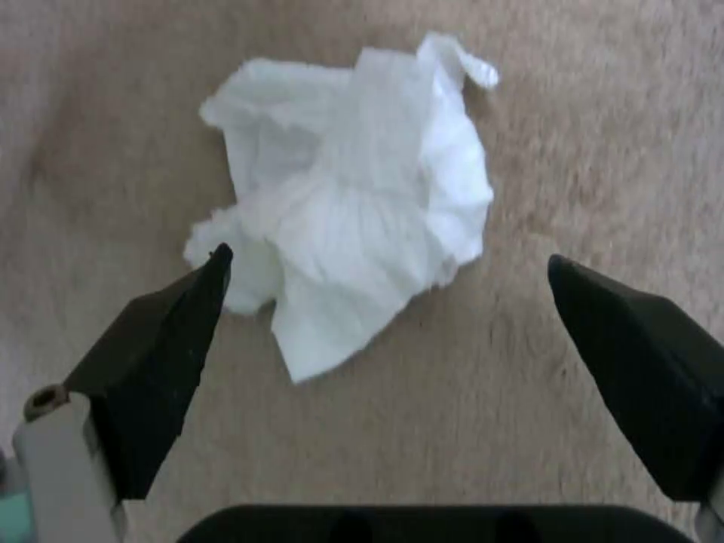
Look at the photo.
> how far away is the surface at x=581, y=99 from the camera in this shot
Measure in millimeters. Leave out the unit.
153
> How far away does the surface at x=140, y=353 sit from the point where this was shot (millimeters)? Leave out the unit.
77
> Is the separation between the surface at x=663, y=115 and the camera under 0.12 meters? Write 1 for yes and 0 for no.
0
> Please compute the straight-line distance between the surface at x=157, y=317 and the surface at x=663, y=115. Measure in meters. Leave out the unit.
0.191
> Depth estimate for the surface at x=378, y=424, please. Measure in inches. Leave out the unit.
6.0
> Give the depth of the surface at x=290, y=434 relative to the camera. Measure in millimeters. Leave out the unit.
157
